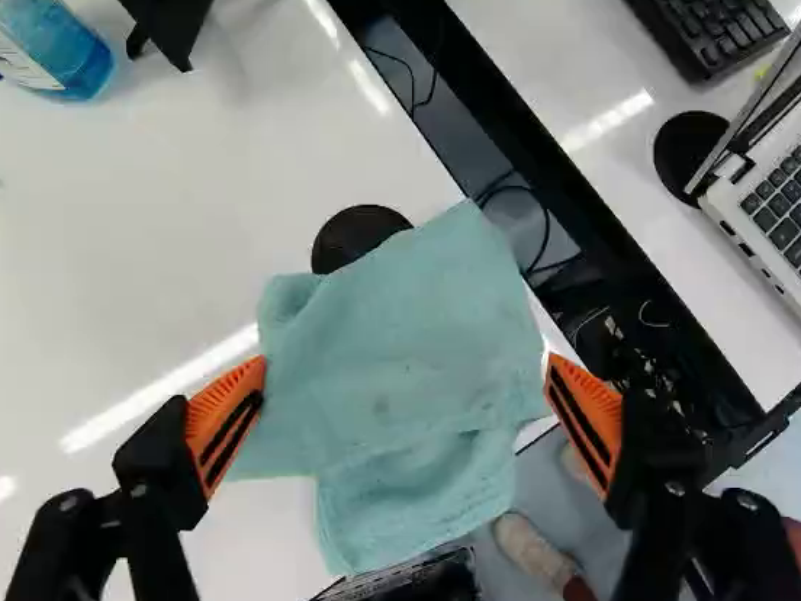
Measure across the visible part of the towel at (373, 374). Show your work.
True size ~ 19.7 cm
Edge pixels: (341, 267), (426, 551)
Size in pixels = sqrt((426 - 341)**2 + (551 - 267)**2) = 296 px
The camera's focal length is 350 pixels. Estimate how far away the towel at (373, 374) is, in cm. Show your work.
Distance from the camera = focal length * true size / size in pixels = 350 * 19.7 / 296 = 23.3 cm
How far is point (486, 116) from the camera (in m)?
0.334
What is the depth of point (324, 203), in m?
0.286
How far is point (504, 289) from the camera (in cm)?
24.8
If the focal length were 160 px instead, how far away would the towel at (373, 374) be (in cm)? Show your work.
Distance from the camera = focal length * true size / size in pixels = 160 * 19.7 / 296 = 10.6 cm
